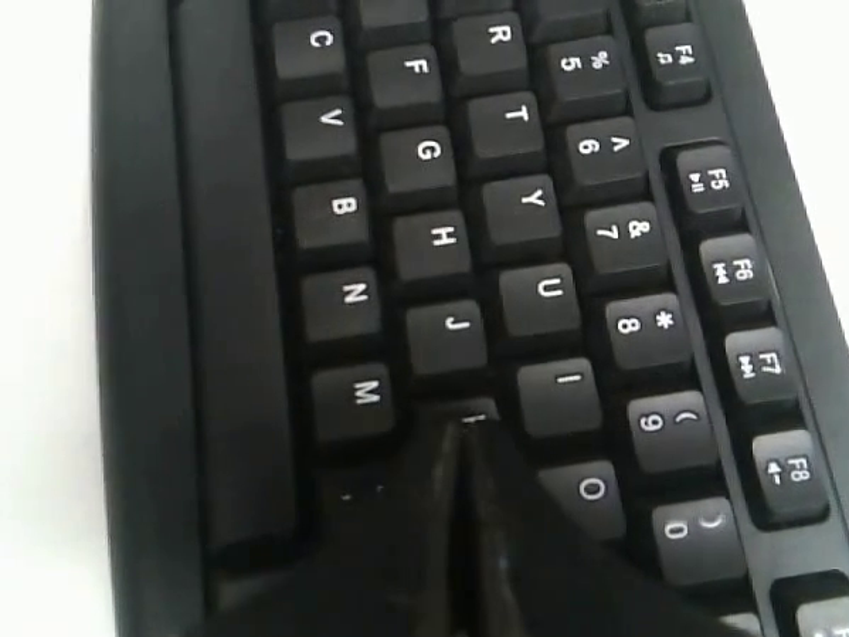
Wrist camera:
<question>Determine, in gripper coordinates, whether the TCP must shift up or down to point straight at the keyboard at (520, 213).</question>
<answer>up</answer>
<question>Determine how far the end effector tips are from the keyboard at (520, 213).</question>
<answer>about 0.06 m</answer>
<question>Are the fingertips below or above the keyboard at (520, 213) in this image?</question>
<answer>below</answer>
